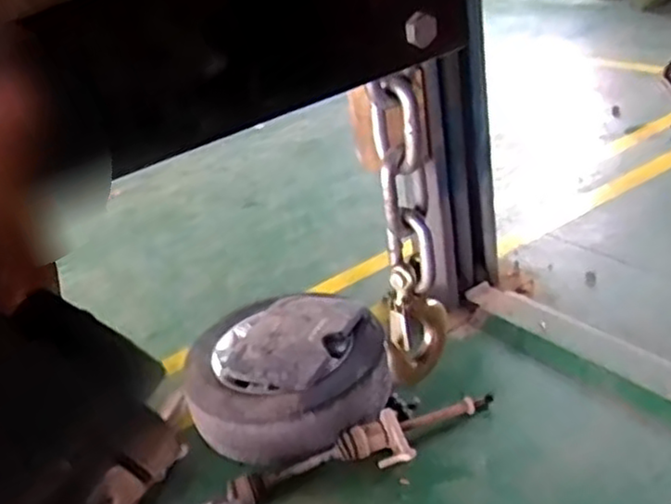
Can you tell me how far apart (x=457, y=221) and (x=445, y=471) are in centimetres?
95.9

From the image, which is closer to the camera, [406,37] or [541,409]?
[406,37]

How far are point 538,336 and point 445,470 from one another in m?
0.701

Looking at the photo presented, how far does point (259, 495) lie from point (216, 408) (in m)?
0.292

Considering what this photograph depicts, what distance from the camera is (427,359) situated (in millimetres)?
583

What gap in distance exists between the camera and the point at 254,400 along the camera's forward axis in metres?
2.110

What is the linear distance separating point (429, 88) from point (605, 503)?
4.262 feet

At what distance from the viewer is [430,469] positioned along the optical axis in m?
2.020

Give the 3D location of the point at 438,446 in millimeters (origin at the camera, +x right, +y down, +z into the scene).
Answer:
(302, 568, 2068)

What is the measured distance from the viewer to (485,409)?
219.7cm

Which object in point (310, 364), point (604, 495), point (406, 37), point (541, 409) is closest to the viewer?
point (406, 37)

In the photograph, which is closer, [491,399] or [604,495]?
[604,495]

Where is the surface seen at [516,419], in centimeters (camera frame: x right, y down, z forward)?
(56.7, 52.3, 221.2)

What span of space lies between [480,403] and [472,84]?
102.6cm

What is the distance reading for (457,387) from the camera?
2331mm

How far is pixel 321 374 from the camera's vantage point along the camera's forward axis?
2.095 meters

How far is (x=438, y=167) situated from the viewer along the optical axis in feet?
7.953

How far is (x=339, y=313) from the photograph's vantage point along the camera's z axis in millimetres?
2260

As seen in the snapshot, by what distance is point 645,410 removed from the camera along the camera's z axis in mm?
2183

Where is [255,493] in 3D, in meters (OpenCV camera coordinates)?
(-0.224, 0.674, 1.973)

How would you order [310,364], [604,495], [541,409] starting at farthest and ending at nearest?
[541,409] > [310,364] > [604,495]

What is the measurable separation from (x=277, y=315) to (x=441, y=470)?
732mm
